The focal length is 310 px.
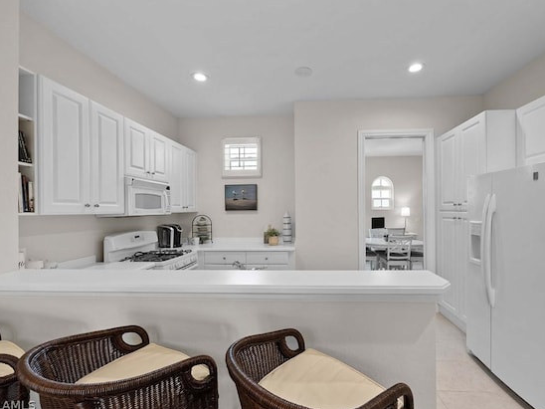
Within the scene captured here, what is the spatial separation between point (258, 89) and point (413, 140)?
403 centimetres

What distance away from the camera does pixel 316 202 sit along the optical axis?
12.5 feet

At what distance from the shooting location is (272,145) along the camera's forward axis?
4438mm

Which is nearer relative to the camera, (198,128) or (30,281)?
(30,281)

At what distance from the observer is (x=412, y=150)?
24.1 feet

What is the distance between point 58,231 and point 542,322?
3310mm

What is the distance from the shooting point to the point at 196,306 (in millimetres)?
1333

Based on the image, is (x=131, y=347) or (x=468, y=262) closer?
(x=131, y=347)

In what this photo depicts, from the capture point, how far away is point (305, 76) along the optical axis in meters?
3.06

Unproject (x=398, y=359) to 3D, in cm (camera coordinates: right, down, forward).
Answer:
(52, 64, 126)

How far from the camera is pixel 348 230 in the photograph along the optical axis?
3.76m

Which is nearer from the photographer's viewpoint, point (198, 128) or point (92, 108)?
point (92, 108)

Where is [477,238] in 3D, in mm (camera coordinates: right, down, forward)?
(1679, 275, 2461)

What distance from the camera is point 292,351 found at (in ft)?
3.88

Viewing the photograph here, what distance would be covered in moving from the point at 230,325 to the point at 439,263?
3.15 meters

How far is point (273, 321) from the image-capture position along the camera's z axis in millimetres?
1302

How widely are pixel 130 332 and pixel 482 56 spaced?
3.34 m

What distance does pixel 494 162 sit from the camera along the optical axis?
2.64m

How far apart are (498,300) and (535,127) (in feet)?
4.53

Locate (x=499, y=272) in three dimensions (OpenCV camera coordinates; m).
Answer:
(1.59, 0.47, 2.10)

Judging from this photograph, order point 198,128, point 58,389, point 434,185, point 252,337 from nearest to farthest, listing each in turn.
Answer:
point 58,389
point 252,337
point 434,185
point 198,128

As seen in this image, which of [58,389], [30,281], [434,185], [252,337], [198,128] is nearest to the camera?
[58,389]

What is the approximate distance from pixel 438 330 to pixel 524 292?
57.7 inches
